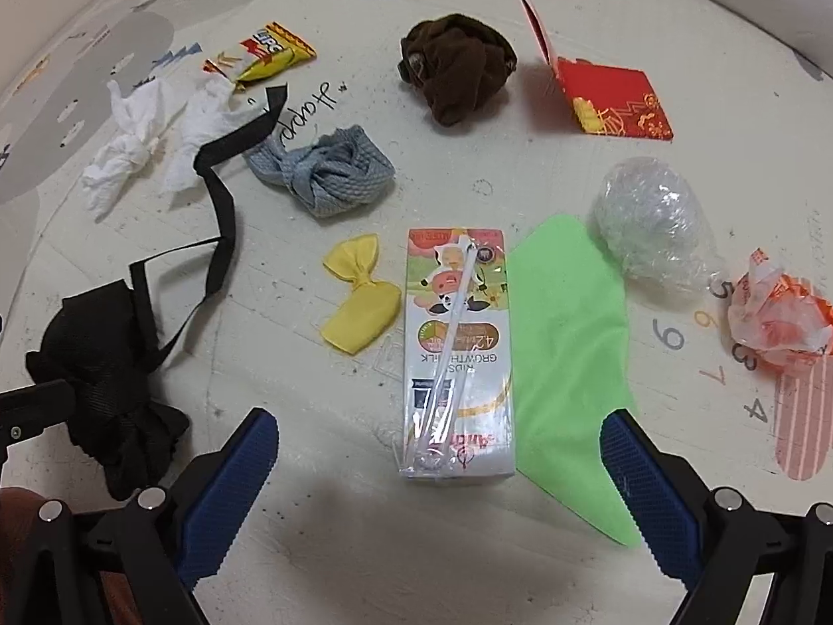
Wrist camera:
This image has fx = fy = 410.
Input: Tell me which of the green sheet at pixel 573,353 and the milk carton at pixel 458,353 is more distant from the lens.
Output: green sheet
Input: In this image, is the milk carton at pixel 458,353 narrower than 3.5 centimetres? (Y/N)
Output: N
